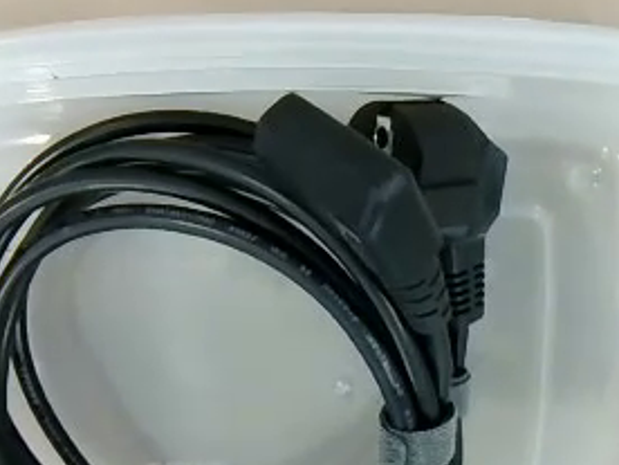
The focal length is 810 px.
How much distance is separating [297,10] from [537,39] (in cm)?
12.3

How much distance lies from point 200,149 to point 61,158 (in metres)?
0.05

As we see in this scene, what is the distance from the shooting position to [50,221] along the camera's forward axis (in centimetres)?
22.2

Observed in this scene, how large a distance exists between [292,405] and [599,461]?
0.354ft

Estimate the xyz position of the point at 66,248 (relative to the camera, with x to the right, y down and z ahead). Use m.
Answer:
(-0.080, 0.004, 0.261)

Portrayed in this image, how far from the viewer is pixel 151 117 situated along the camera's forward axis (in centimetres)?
22.6

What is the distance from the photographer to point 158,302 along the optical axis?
0.26m

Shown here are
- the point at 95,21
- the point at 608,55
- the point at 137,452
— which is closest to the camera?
the point at 608,55

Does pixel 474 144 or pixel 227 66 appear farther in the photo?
pixel 474 144

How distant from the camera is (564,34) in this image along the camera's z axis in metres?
0.13

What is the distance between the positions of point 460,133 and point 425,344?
51 mm

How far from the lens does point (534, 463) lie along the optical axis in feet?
0.86

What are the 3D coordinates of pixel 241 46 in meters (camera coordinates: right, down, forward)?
(-0.012, -0.032, 0.138)

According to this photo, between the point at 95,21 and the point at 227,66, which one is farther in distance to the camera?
the point at 95,21

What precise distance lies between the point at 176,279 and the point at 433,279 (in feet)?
0.34

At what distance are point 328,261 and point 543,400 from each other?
0.11 meters

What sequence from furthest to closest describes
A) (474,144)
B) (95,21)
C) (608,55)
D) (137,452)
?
(137,452) > (95,21) > (474,144) > (608,55)

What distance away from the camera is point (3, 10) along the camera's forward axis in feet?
0.83

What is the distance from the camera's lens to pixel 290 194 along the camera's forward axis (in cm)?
18.3

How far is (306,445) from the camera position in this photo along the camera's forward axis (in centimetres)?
26.7

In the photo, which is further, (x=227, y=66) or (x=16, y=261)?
(x=16, y=261)

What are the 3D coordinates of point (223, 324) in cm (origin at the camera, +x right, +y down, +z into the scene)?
(-2.8, 2.9, 26.1)

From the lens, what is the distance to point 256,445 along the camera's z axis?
0.27m
